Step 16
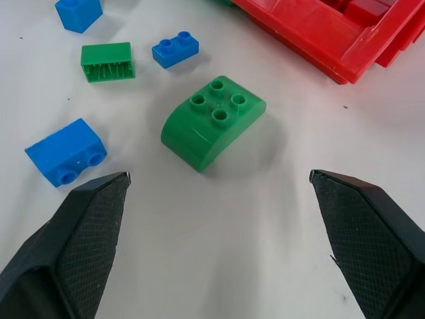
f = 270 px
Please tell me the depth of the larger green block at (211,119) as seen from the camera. 15 cm
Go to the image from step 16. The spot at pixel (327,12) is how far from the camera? 18 cm
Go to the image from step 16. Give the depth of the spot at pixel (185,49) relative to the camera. 20 cm
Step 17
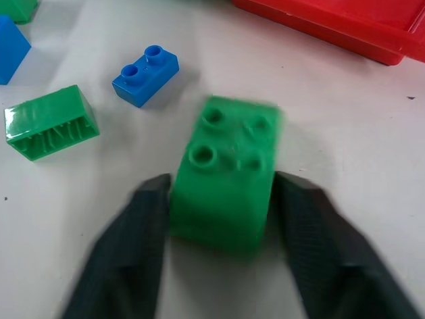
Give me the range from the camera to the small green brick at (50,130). 12 cm
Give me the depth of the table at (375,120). 12 cm
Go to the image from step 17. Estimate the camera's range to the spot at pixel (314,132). 12 cm
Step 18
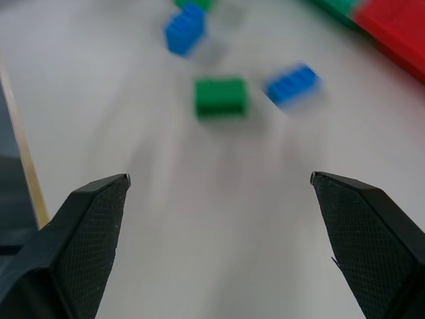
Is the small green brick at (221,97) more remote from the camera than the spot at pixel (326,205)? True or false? true
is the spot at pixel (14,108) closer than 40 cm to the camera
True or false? true
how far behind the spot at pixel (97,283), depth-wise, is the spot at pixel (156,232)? 7 cm
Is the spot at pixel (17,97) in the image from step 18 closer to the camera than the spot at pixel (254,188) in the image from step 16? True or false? false
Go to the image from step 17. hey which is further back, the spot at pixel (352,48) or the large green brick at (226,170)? the spot at pixel (352,48)
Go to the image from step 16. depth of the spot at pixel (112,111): 18 cm
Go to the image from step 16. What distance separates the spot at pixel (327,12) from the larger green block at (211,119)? 12 cm
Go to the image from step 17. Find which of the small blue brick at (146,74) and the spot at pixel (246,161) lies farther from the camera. the small blue brick at (146,74)
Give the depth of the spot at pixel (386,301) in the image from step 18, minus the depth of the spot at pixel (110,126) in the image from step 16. -11 cm
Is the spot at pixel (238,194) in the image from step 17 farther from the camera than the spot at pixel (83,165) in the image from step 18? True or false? false
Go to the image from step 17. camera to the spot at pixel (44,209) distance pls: 11 cm
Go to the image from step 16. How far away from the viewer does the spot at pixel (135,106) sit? 18 cm
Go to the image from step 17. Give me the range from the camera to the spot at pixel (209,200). 9 cm
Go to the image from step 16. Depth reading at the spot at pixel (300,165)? 16 cm
